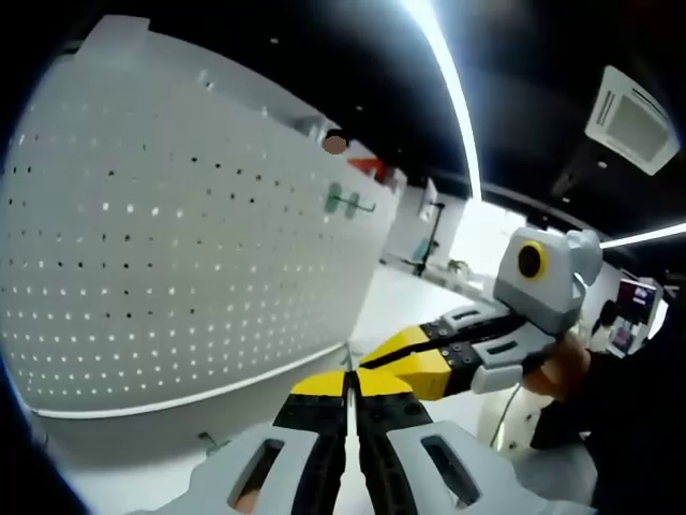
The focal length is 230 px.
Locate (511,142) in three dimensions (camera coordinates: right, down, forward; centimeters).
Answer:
(240.3, -174.5, 232.0)

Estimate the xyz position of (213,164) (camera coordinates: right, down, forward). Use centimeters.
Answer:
(-12.4, -9.1, 17.3)

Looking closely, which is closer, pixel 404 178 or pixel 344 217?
pixel 344 217

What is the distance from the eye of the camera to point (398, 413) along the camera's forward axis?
62 mm

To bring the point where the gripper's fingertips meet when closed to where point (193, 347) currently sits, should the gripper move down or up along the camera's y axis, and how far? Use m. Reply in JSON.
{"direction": "down", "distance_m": 0.051}

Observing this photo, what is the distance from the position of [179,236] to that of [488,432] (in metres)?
0.591

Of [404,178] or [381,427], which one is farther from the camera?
[404,178]

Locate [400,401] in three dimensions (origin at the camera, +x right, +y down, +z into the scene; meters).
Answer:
(0.019, 0.050, 0.069)

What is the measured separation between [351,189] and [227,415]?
0.388 metres

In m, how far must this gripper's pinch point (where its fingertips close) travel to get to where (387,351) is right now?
0.029

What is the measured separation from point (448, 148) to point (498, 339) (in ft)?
13.616

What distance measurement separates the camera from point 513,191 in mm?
3659

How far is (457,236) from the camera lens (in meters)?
4.602

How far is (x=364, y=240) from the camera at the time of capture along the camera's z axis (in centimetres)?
43.7

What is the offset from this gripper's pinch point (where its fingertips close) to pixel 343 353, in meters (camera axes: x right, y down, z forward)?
(-0.005, 0.162, 0.378)

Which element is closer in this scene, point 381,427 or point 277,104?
point 381,427

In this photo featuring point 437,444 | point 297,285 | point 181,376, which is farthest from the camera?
point 297,285

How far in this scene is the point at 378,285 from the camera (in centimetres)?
122.6

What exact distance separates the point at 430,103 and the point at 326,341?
3174mm

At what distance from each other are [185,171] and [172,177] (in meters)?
0.015

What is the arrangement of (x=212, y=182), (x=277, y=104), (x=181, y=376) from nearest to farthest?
(x=212, y=182), (x=181, y=376), (x=277, y=104)

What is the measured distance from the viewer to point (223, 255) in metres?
0.219

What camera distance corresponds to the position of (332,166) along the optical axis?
29.7 cm

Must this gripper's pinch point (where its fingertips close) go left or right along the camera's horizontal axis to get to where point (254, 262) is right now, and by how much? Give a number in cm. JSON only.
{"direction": "left", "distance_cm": 10.7}

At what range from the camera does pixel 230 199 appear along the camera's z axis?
202 mm

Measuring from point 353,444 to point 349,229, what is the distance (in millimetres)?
347

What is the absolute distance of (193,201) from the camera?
0.171m
